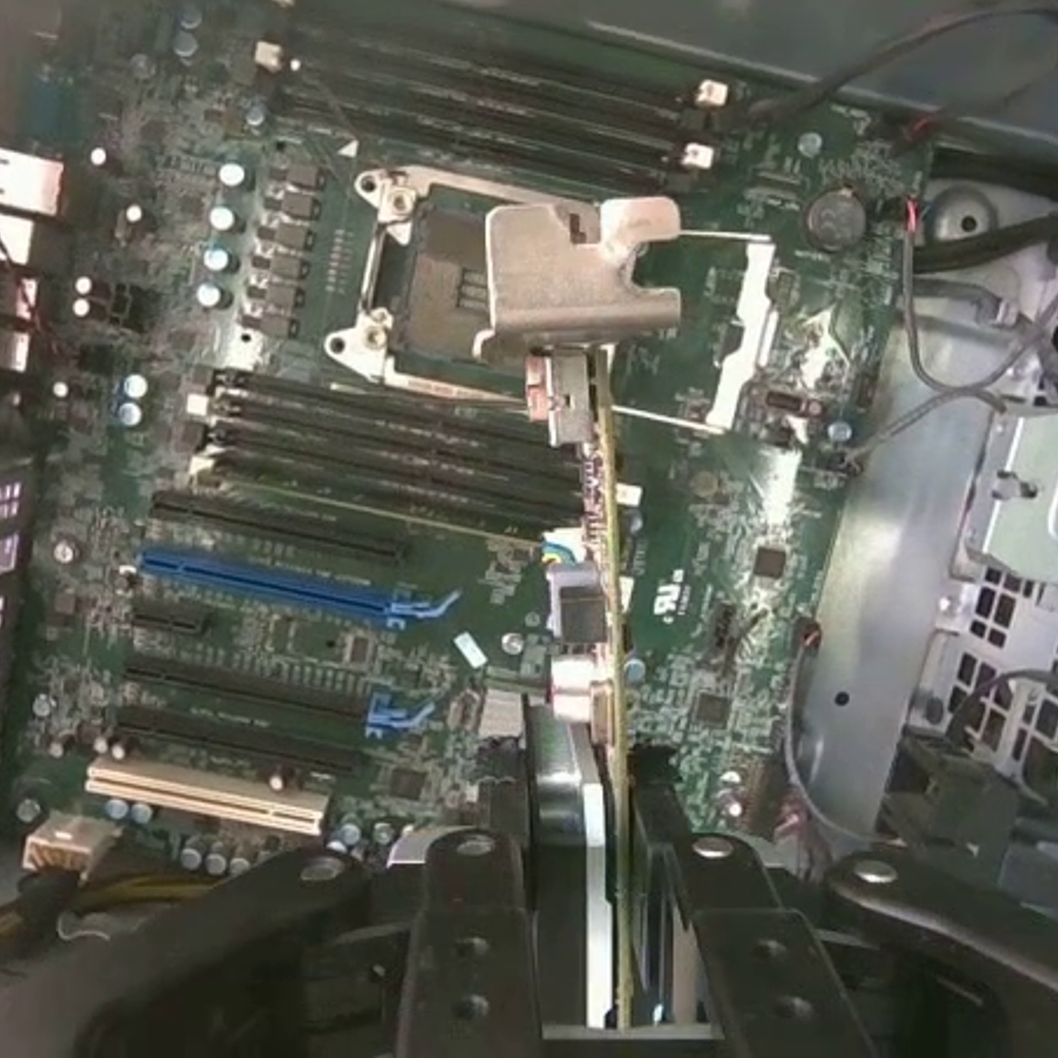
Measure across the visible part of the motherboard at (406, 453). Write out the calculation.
Physical size ≈ 28.5 cm
Opposite edges: (48, 373), (829, 548)
Size in pixels = sqrt((829 - 48)^2 + (548 - 373)^2) = 800 px
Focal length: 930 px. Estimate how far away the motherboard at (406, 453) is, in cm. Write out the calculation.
Depth = focal length * physical size / size in pixels = 930 * 28.5 / 800 = 33.1 cm
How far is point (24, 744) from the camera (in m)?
0.34
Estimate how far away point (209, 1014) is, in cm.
8.5
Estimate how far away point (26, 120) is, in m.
0.30
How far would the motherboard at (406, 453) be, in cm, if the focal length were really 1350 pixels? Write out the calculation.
Depth = focal length * physical size / size in pixels = 1350 * 28.5 / 800 = 48.1 cm
